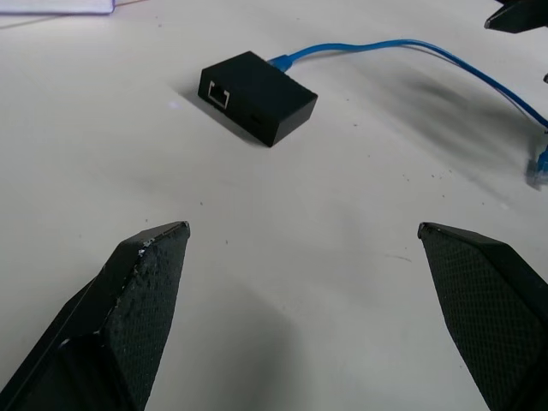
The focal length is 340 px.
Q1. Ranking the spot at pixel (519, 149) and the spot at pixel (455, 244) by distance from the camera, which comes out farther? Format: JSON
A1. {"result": "spot at pixel (519, 149)"}

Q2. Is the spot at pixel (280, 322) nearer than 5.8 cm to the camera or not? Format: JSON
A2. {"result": false}

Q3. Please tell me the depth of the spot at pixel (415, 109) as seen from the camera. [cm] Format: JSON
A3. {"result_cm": 26.1}

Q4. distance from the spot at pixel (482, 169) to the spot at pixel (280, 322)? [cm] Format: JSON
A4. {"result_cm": 20.0}

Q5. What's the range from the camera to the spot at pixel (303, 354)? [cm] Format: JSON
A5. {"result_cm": 12.0}

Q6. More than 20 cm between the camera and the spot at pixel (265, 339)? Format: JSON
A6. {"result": false}

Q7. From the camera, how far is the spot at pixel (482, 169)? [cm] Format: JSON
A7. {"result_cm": 23.9}

